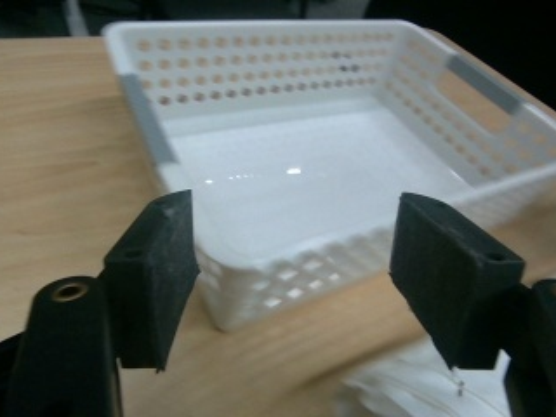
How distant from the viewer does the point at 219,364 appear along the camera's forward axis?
199 millimetres

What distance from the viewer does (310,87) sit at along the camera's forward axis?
373 mm

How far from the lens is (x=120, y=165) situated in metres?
0.276

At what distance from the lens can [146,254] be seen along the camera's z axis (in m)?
0.070

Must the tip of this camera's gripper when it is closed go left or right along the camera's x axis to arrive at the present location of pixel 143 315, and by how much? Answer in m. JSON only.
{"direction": "left", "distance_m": 0.030}

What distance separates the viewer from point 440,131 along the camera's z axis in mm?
371

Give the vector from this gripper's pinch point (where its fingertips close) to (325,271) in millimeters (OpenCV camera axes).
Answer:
(21, 27, 92)

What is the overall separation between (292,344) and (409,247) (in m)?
0.141

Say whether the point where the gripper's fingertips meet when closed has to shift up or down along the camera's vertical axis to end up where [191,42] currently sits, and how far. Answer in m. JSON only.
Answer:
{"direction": "up", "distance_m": 0.133}

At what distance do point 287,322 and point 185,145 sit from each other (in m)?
0.167

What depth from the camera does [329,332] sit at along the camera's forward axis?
226mm

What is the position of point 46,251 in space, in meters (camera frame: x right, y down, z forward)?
(-0.139, 0.026, 0.218)

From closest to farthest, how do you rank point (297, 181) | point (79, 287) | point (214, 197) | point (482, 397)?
point (79, 287) → point (482, 397) → point (214, 197) → point (297, 181)

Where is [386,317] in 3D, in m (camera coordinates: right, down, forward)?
(0.069, 0.069, 0.242)

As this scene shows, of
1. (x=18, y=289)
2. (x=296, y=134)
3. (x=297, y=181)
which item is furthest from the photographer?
(x=296, y=134)

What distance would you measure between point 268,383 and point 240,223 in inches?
4.27

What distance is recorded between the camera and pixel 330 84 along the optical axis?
15.14 inches

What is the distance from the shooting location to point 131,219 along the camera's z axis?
9.71 inches

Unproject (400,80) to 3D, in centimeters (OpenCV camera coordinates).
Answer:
(12.6, -13.2, 39.6)

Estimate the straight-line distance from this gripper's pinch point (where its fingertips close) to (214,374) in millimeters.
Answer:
119

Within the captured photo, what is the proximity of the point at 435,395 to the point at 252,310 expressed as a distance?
9.2 cm

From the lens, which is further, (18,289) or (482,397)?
(18,289)

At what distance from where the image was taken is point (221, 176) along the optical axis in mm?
292

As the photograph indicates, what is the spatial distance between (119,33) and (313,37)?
0.168 metres

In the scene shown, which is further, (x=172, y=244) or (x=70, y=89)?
(x=70, y=89)

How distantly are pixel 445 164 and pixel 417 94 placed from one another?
0.075 metres
